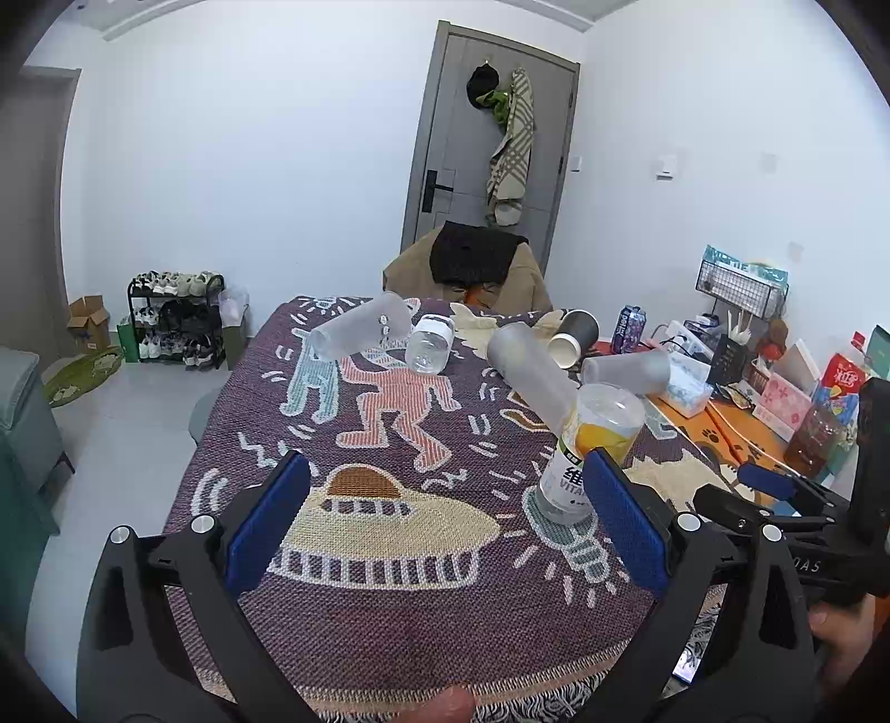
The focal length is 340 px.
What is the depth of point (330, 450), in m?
0.337
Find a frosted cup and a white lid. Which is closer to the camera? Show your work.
Frosted cup: at (531, 372), depth ≈ 45.5 cm
White lid: at (434, 326), depth ≈ 52.0 cm
Comparison: 45.5 < 52.0
Closer to the camera: frosted cup
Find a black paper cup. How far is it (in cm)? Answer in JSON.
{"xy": [575, 336], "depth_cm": 59.8}
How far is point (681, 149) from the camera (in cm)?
90.7
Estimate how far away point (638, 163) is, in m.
1.166
